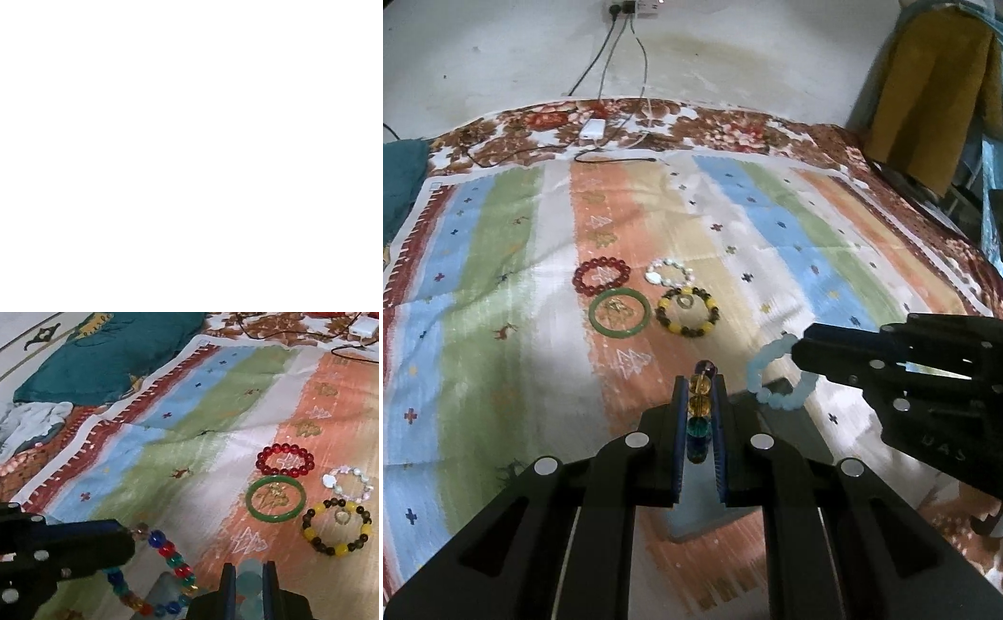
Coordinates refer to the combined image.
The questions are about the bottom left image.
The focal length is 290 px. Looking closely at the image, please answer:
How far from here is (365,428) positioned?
15.09 inches

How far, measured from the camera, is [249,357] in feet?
2.224

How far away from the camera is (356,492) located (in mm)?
310

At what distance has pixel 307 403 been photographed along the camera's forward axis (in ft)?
1.551

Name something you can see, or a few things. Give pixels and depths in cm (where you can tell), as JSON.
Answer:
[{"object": "pale blue bead bracelet", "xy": [249, 582]}, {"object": "teal cushion", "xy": [111, 345], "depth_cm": 74.8}]

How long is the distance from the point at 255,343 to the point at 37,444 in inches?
23.95

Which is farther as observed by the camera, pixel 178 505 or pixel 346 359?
pixel 346 359

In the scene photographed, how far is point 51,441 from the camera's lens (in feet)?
2.012

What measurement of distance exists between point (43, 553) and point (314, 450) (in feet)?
1.206

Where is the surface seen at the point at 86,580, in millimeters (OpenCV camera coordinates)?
(-131, 132, 320)

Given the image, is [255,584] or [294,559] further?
[294,559]

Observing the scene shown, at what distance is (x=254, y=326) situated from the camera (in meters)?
0.818

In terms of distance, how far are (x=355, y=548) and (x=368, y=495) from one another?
0.080 m

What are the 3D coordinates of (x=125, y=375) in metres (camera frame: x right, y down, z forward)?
(-0.163, -0.221, 0.679)

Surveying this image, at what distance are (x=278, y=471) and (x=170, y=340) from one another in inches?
23.77

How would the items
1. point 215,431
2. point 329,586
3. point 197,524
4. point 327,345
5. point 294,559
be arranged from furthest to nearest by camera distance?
point 327,345 > point 215,431 > point 197,524 > point 294,559 > point 329,586

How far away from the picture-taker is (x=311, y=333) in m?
0.718

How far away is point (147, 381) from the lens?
2.370ft
